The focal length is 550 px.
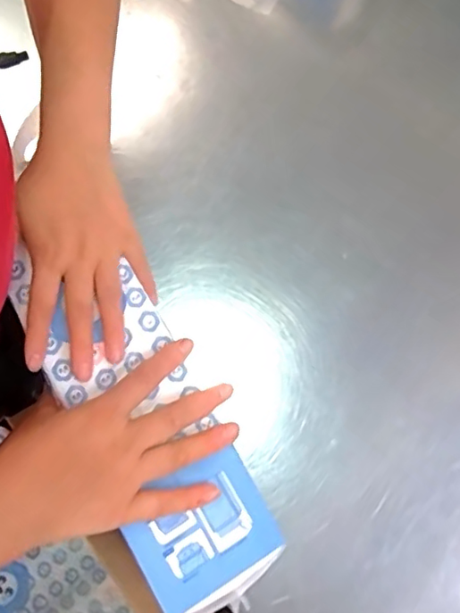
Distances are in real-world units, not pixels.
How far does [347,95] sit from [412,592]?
0.531 meters

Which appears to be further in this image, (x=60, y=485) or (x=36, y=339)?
(x=36, y=339)

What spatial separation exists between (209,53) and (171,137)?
0.432ft

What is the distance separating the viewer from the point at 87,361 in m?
0.376

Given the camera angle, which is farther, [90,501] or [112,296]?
[112,296]

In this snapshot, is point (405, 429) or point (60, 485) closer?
point (60, 485)

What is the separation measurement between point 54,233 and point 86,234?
0.070 ft

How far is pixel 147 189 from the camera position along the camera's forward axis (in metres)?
0.578

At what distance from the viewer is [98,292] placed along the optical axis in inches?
14.93

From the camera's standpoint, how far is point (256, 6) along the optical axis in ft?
2.132

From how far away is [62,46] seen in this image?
352 millimetres

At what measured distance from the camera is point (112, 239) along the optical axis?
383 millimetres

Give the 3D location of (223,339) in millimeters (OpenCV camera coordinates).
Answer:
(-10, 30, 571)

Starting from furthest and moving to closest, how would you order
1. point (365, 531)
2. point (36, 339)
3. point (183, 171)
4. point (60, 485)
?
point (183, 171) → point (365, 531) → point (36, 339) → point (60, 485)

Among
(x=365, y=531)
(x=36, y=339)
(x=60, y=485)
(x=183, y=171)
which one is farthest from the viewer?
(x=183, y=171)

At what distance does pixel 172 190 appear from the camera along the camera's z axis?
59.3 cm

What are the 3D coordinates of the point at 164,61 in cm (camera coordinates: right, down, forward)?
(-7.9, -29.4, 62.1)

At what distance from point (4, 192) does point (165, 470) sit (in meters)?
0.200

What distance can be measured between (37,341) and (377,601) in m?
0.381

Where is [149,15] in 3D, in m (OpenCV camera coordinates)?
(-0.099, -0.355, 0.625)

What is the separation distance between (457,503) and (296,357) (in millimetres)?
186

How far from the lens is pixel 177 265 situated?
571 mm

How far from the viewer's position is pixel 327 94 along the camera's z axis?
0.678 m
